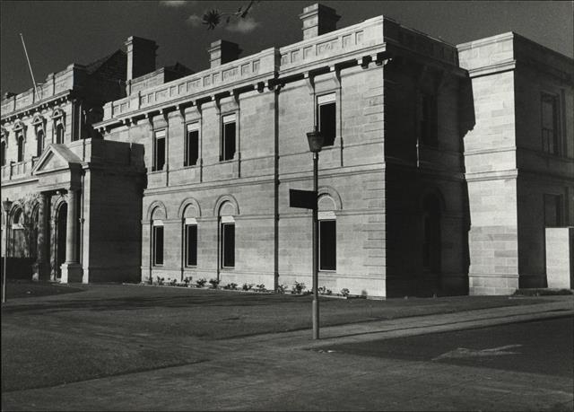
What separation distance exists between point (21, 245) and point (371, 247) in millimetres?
25010

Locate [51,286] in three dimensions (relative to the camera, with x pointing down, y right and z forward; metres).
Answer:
(3.54, -10.32, 27.73)

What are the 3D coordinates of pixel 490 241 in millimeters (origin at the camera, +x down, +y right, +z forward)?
(1431, 8103, 25234)

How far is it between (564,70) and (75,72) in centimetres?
2673

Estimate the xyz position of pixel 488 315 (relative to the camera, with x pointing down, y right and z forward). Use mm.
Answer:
(2846, 5236, 16453)

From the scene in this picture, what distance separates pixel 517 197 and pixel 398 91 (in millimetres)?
6347

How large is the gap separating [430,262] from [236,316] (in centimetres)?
1148

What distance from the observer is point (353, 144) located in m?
23.6

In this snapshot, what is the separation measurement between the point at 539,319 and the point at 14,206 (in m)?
34.0

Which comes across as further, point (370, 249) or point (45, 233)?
point (45, 233)

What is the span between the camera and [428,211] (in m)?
25.0

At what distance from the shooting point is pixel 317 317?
12.1m

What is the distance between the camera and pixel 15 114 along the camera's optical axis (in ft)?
140

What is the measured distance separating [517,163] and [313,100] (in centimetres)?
840

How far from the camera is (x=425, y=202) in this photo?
24.8 m

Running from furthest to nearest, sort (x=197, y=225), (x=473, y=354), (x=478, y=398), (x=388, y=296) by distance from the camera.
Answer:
(x=197, y=225) → (x=388, y=296) → (x=473, y=354) → (x=478, y=398)

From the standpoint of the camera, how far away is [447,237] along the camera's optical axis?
25.4 meters

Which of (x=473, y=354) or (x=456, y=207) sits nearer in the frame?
(x=473, y=354)

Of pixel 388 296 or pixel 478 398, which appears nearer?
pixel 478 398

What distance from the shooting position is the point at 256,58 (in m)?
27.1

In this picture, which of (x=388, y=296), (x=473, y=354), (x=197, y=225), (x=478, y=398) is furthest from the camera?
(x=197, y=225)

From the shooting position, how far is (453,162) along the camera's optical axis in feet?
85.0

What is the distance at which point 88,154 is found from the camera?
31.4 metres
